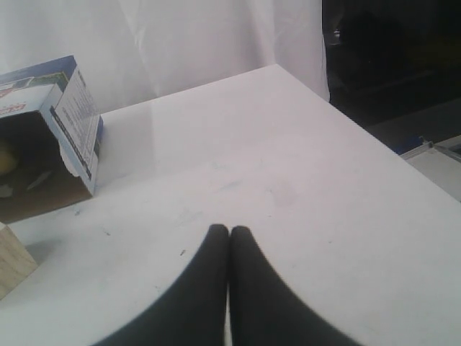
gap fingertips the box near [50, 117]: 37.6 cm
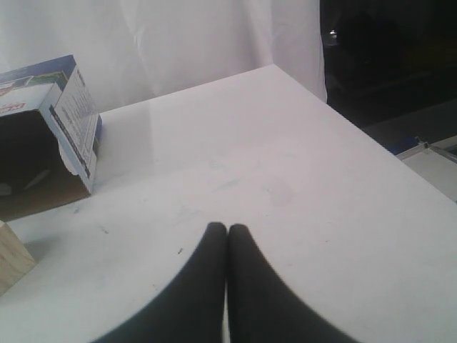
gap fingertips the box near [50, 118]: 37.4 cm
